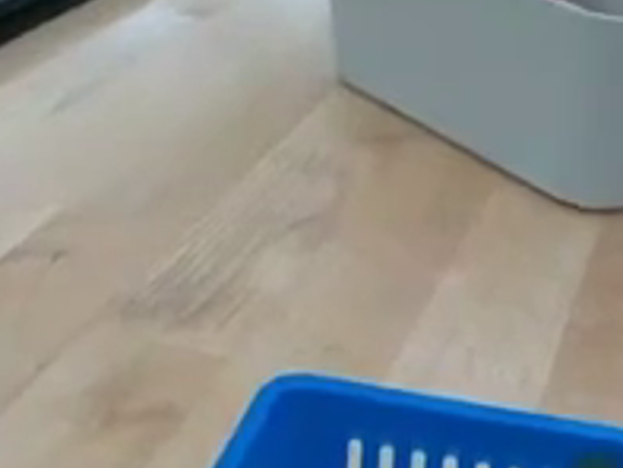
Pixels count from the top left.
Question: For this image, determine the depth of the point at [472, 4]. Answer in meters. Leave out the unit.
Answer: 0.405

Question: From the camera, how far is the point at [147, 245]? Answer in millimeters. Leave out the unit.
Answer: 389

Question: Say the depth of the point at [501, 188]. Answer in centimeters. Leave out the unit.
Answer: 42.7

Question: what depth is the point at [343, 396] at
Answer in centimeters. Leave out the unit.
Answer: 22.9

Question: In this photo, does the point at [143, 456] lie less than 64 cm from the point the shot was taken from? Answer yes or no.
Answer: Yes

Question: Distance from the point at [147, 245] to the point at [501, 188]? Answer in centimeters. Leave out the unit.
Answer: 14.3

